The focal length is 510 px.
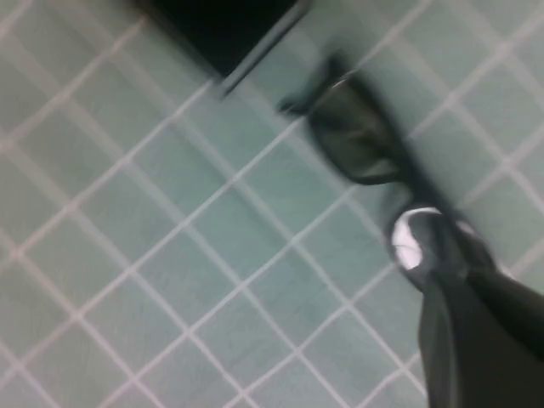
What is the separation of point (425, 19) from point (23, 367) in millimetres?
298

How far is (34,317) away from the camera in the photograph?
293 millimetres

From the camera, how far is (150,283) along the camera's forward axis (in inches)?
11.48

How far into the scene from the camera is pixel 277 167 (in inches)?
11.48

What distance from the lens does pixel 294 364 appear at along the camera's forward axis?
0.29 meters

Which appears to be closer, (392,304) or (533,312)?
(533,312)

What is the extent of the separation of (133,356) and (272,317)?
0.08m

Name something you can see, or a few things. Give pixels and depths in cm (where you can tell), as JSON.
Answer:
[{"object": "glasses", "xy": [357, 137]}, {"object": "case", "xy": [222, 25], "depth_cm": 28.5}]

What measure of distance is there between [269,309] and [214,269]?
3.8 cm

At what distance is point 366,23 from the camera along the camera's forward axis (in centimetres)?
29.1

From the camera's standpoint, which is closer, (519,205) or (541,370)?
(541,370)

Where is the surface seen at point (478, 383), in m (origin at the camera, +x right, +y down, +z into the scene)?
(0.026, 0.021, 0.065)

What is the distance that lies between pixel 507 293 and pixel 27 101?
0.898ft

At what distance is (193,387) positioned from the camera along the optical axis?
0.29m

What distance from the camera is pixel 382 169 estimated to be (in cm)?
28.9

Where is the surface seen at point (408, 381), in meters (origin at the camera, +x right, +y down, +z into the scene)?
(0.078, 0.094, 0.293)

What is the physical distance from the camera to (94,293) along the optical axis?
0.29m

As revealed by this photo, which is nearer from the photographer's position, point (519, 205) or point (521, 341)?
point (521, 341)
